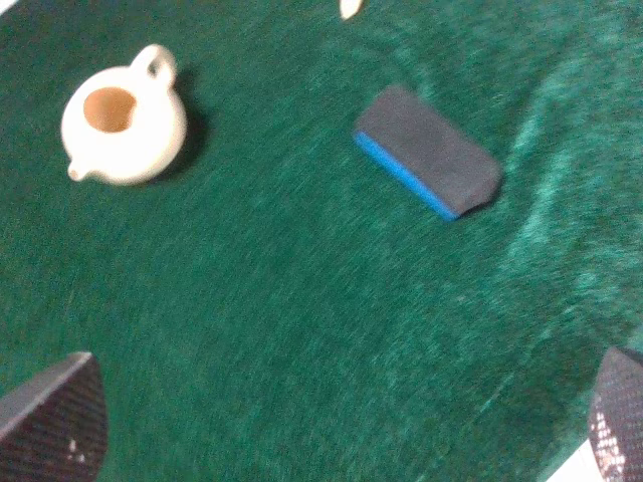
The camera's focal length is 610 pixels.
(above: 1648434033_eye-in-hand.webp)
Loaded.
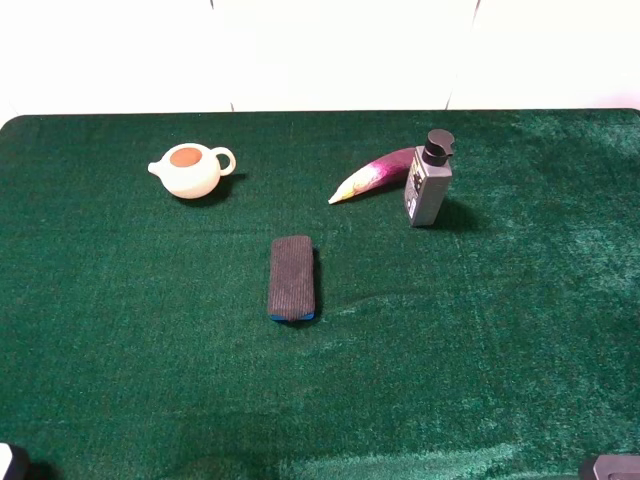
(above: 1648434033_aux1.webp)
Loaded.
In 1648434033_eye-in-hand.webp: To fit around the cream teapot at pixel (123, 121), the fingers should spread 9.3 cm.
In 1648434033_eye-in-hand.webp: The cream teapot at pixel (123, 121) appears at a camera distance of 49.8 cm.
